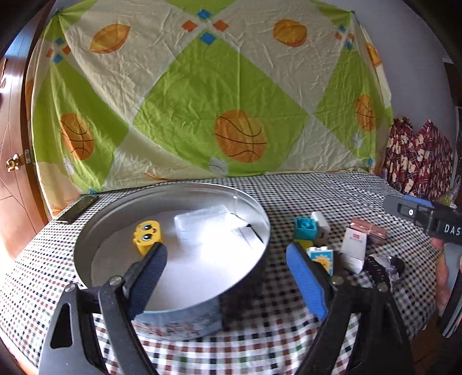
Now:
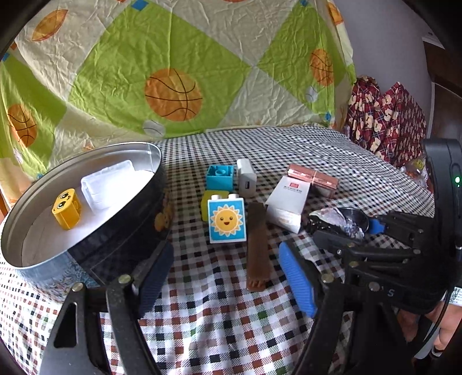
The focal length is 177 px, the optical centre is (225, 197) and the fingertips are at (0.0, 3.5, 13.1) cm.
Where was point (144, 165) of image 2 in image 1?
[227, 207]
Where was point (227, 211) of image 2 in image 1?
[322, 259]
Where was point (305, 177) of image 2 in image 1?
[363, 229]
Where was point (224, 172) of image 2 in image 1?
[308, 225]
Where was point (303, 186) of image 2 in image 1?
[362, 237]
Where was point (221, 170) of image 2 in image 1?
[305, 222]
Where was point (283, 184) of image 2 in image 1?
[349, 235]
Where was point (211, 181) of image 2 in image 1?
[300, 232]
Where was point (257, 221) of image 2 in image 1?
[337, 266]
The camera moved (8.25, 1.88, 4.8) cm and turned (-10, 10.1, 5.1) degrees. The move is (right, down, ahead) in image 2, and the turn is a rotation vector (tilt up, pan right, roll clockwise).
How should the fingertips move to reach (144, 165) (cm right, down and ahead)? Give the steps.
In image 1: (227, 207)
Lens distortion: too large to triangulate
Depth by eye ≈ 27.8 cm
Right of the camera ≈ -14.0 cm
Down from the camera ≈ -5.5 cm
Offset = (right, down, depth) − fingertips = (-14.0, -5.5, 27.8) − (0.0, 3.5, 13.1) = (-14.0, -9.0, 14.7) cm
Would closing now pinch that exact spot? no
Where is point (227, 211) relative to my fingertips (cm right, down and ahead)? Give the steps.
In image 1: (322, 259)
Lens distortion: too large to triangulate
Depth by eye ≈ 15.3 cm
Right of the camera = (x − centre x) × depth / focal length = (227 − 225) × 15.3 / 177 = 0.2 cm
Down from the camera = (y − centre y) × depth / focal length = (211 − 197) × 15.3 / 177 = 1.2 cm
Offset = (right, down, depth) − fingertips = (0.2, 1.2, 15.3) − (0.0, 3.5, 13.1) = (0.2, -2.3, 2.2) cm
Would closing now pinch that exact spot? no
